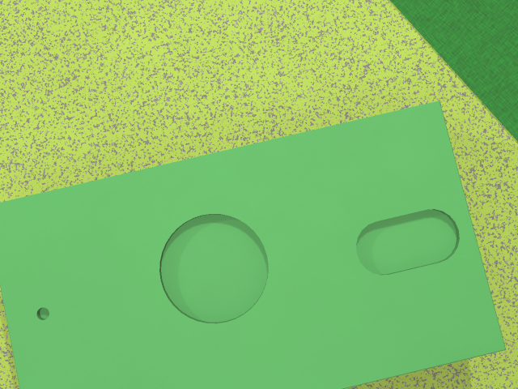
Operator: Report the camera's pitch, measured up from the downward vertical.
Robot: 5°.
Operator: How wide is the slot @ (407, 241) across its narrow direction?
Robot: 2.5 cm.
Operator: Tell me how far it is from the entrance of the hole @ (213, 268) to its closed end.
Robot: 0.4 cm.
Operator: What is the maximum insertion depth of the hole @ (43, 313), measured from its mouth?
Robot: 0.3 cm.
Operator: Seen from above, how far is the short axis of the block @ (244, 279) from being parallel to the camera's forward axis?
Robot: 13°.
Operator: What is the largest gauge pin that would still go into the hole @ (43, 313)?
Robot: 0.6 cm.
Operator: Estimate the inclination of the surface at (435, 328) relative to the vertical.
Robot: 90°.
